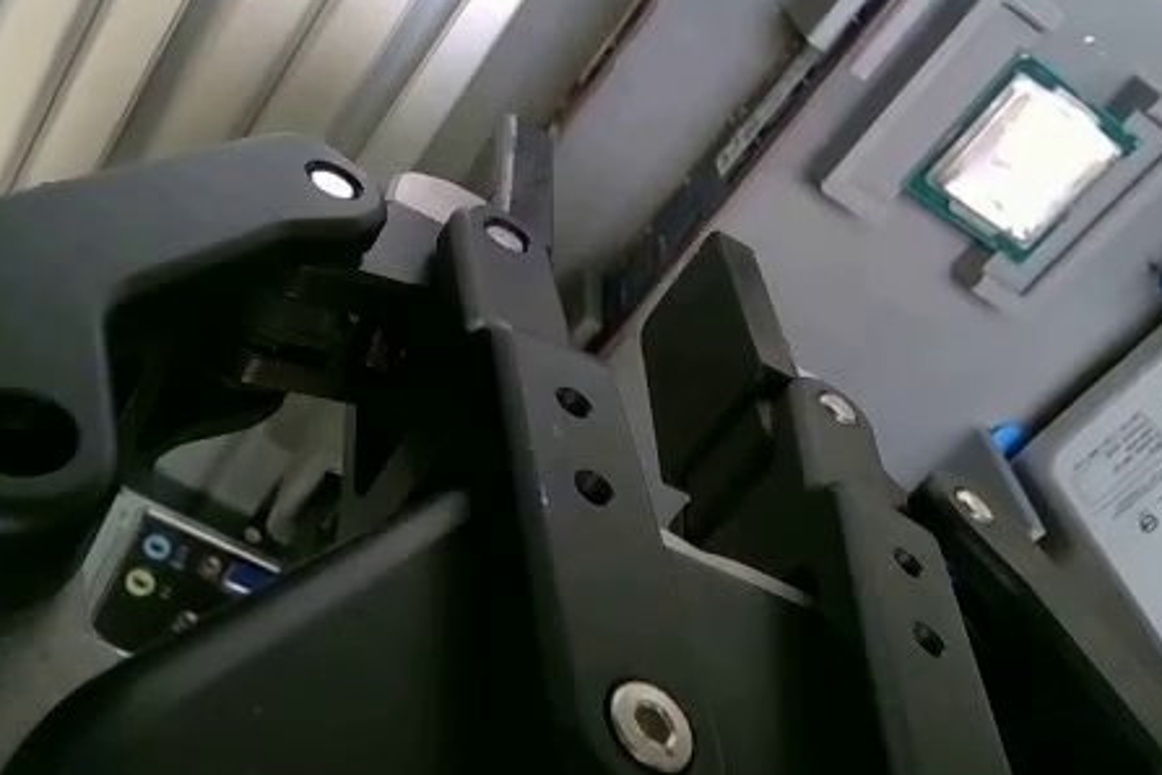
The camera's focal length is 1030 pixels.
Q1. gripper aperture needed for the square silver processor chip? [millimeters] Digits only.
A1. 32

Q2. I'd like the distance from the camera to the square silver processor chip. [millimeters] Digits only.
A2. 221

